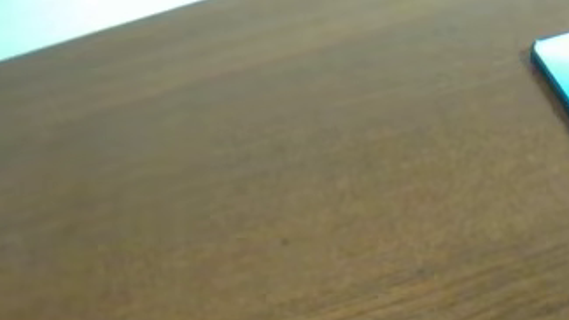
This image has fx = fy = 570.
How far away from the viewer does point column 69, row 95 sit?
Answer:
Approx. 50.5 cm
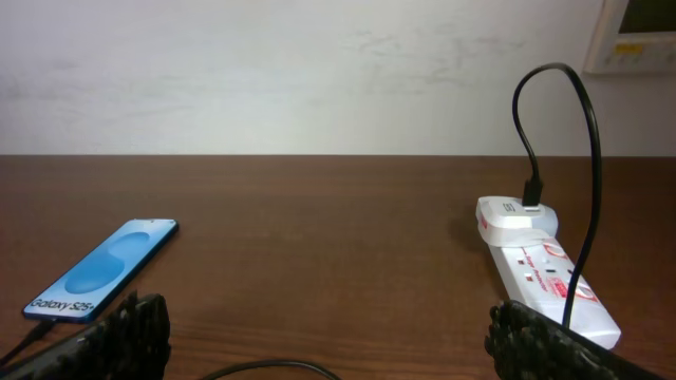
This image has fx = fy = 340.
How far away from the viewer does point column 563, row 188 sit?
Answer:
Approx. 49.8 cm
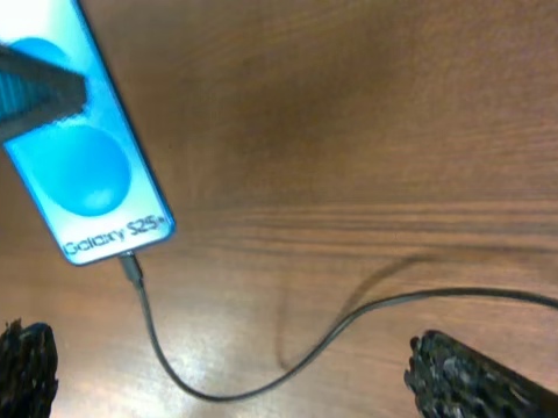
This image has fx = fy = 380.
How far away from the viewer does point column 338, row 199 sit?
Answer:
Approx. 27.5 cm
